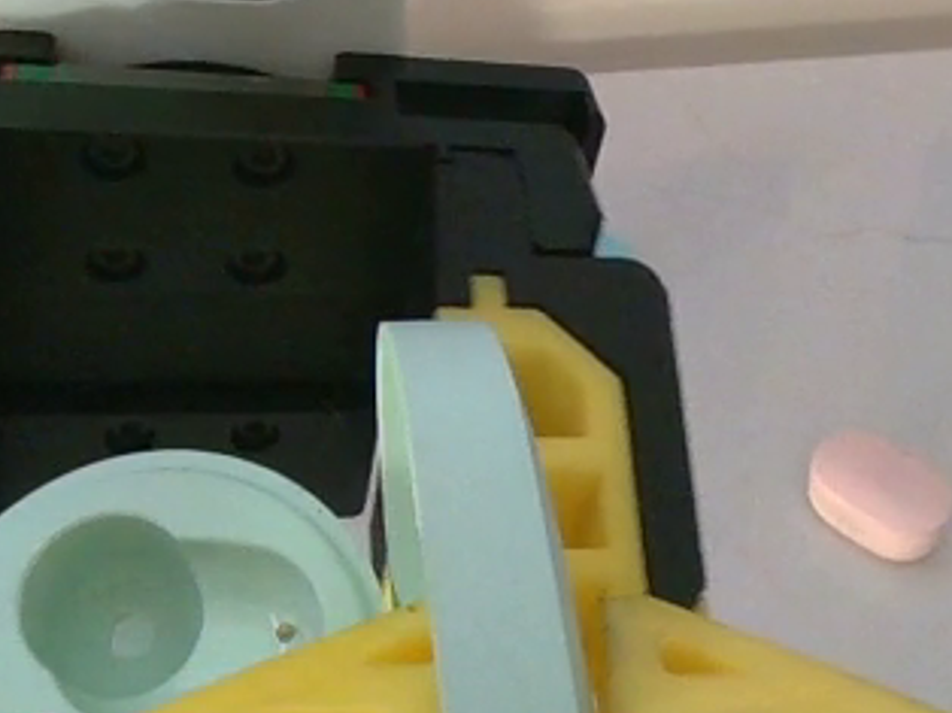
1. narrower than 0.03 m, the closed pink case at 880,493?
no
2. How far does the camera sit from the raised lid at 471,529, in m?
0.071 m
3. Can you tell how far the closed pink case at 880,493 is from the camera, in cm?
48.0 cm
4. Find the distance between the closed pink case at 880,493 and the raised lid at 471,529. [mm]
443 mm
